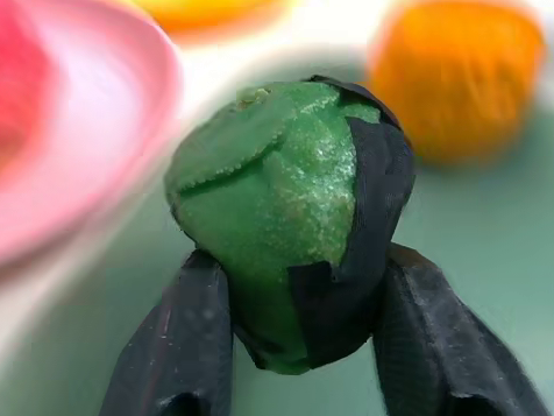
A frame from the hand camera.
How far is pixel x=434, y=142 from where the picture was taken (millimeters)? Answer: 183 millimeters
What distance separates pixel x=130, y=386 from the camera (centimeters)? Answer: 5.9 centimeters
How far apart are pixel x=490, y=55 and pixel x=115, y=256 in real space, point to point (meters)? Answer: 0.148 meters
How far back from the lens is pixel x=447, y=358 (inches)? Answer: 2.5 inches
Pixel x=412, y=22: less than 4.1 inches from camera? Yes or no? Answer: No
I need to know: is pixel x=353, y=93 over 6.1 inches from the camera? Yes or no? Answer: No
